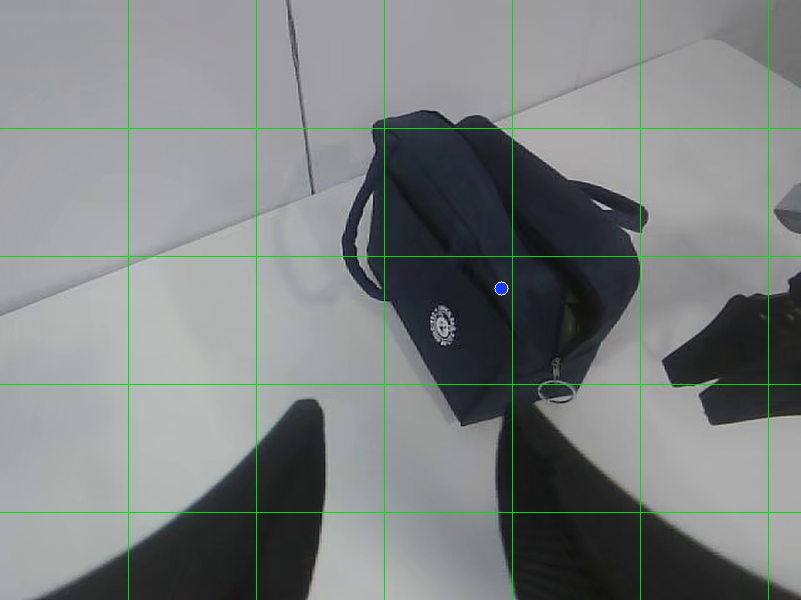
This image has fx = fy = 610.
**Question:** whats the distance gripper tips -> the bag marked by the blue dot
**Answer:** Looks like 29.9 centimetres.

